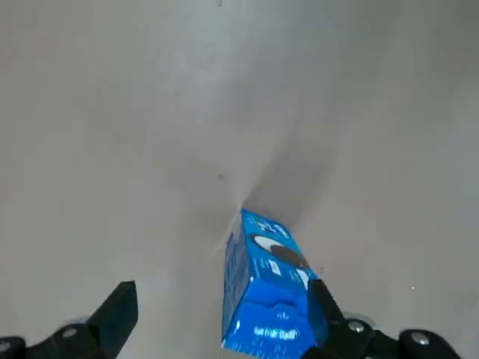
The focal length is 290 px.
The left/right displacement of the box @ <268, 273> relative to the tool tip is 28 mm right.
